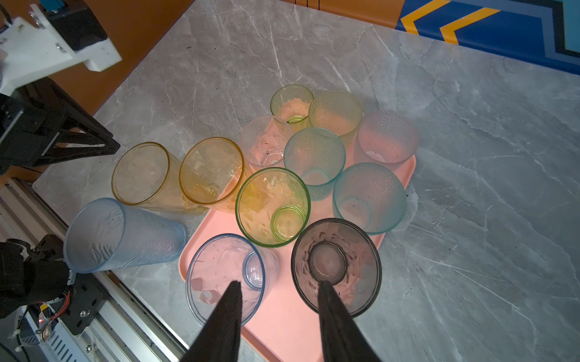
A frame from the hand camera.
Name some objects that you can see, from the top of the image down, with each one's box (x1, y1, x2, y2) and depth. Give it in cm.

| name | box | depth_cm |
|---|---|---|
| clear blue cup | [284, 127, 346, 201] | 25.9 |
| pink tray | [179, 156, 416, 362] | 30.1 |
| clear blue cup | [333, 163, 407, 235] | 23.3 |
| clear blue cup | [64, 198, 187, 273] | 28.9 |

